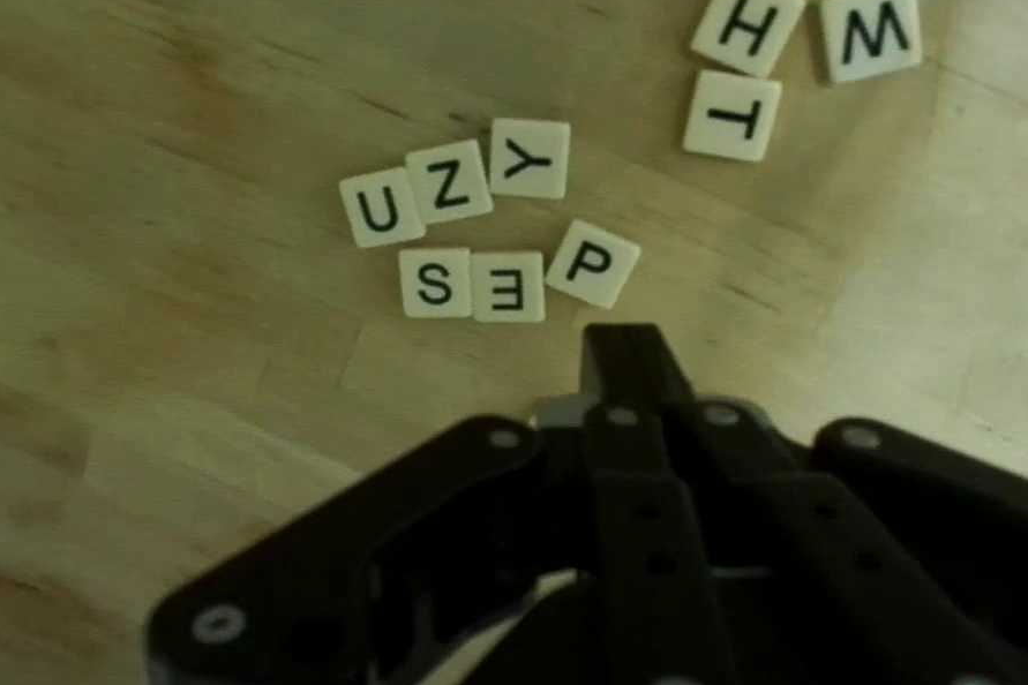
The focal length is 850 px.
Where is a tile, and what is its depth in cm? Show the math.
Location: (752, 12)
Edges: (709, 5), (786, 42)
Span in the image = √((786 − 709)² + (42 − 5)²) = 85 px
Real span ≈ 1.9 cm
Depth = focal length × real span ÷ span in the image = 850 × 1.9 ÷ 85 = 19.0 cm
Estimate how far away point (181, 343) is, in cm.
24.5
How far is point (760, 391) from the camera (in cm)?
22.3
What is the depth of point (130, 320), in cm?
24.5
